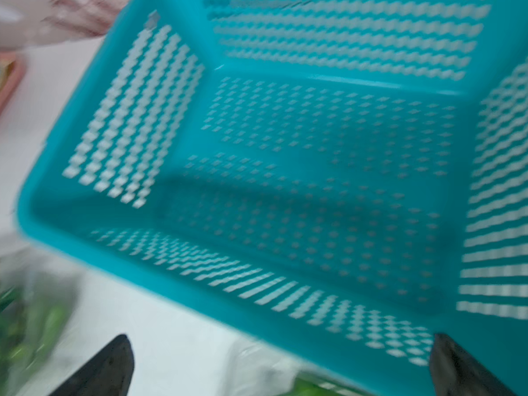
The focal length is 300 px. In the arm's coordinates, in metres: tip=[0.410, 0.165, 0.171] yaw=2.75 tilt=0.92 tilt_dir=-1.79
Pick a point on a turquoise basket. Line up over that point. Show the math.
Turquoise basket: at (327, 155)
Going straight down, the gripper lands at: (309, 342)
Offset right in the image ≈ 0.009 m
Offset up in the image ≈ 0.148 m
Image right, in the arm's axes = (cos(yaw), sin(yaw)) = (cos(2.75), sin(2.75)) = (-0.924, 0.382)
Image up, in the arm's axes = (-sin(yaw), cos(yaw)) = (-0.382, -0.924)
Move = offset right × image right + offset up × image up = 0.009 × (-0.924, 0.382) + 0.148 × (-0.382, -0.924) = (-0.065, -0.133) m
Goal = tip + move = (0.410, 0.165) + (-0.065, -0.133) = (0.345, 0.032) m
Length of the move = √((-0.065)² + (-0.133)²) = 0.148 m
Lined up to begin with (within 0.02 m)? 0.148 ≥ 0.02, so no
